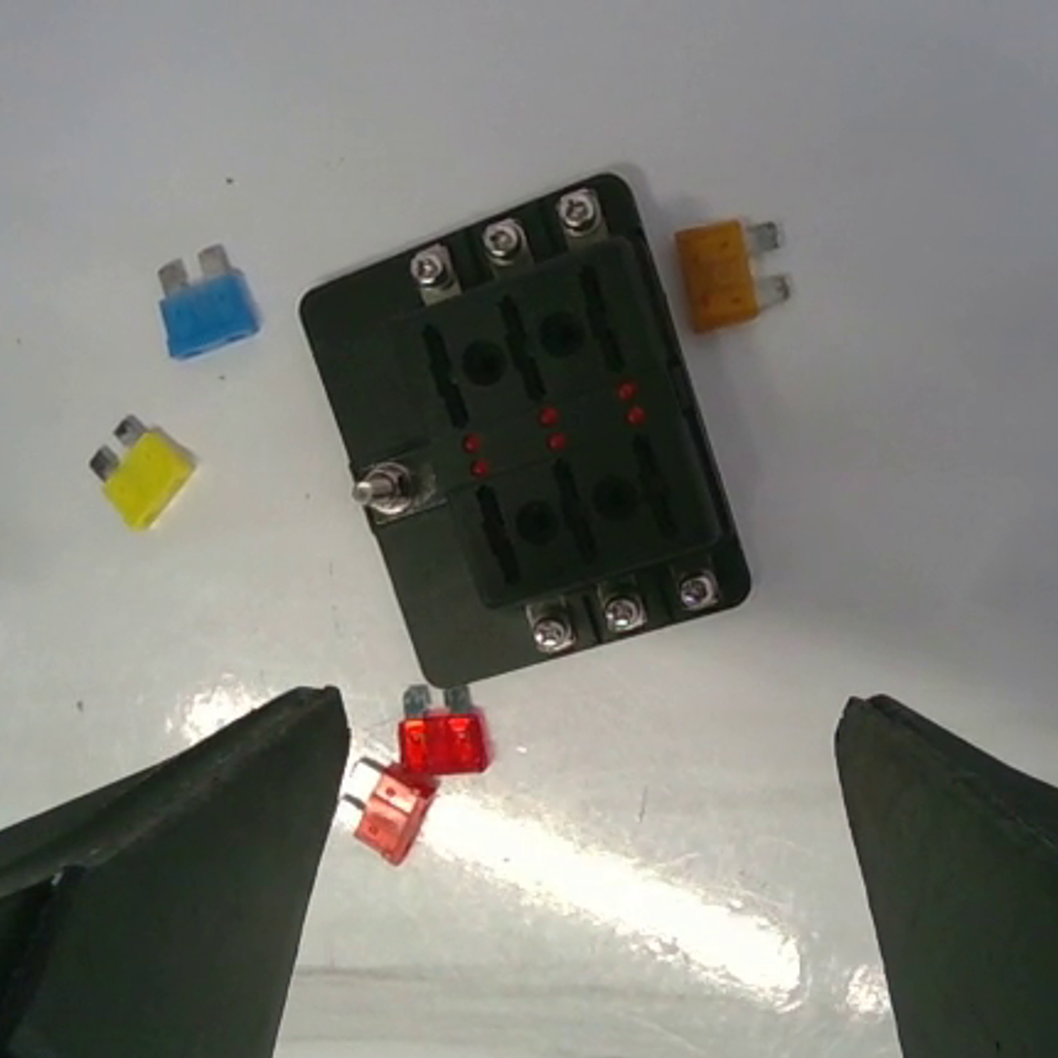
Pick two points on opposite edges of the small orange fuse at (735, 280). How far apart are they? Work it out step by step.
Physical size ≈ 1.8 cm
Edge pixels: (725, 223), (743, 320)
Apparent size = sqrt((743 - 725)^2 + (320 - 223)^2) = 99 px
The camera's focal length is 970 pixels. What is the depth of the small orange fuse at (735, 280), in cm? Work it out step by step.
Distance = focal length * physical size / apparent size = 970 * 1.8 / 99 = 17.6 cm
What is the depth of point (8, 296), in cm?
20.8
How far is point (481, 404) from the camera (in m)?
0.173
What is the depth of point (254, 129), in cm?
19.2
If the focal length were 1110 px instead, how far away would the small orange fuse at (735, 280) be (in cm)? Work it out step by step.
Distance = focal length * physical size / apparent size = 1110 * 1.8 / 99 = 20.2 cm
